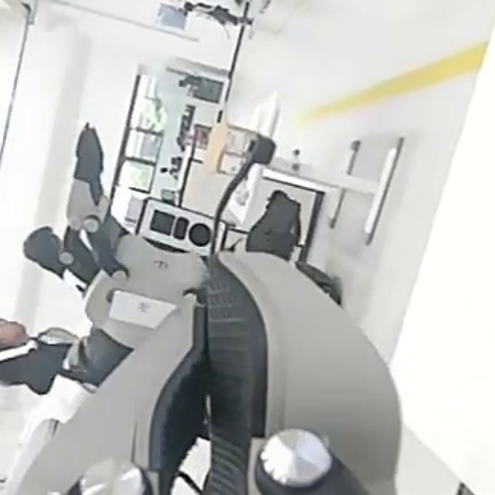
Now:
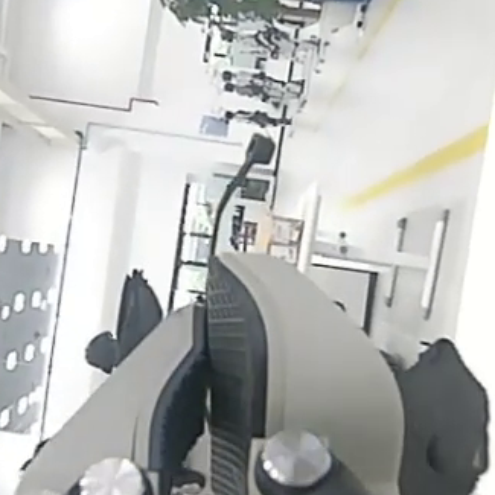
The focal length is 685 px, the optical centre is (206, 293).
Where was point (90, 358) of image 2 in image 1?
[28, 251]
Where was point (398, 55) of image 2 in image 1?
out of view
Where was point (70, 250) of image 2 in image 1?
[10, 133]
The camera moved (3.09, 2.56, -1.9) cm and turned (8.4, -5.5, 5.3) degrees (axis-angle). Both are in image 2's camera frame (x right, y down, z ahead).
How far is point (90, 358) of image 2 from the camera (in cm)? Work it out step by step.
Same point in image 1: (28, 251)
Lens distortion: small
Without the rotation = (28, 251) rotated by (-8.4, 5.5, -5.3) degrees = (98, 365)
Disparity in x = 98 - 90 = 8 px, too small to triangulate
Estimated depth ≈ 319.5 cm
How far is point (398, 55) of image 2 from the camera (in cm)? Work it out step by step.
Same point in image 1: out of view, so can't triangulate
Estimated depth ≈ 412.7 cm
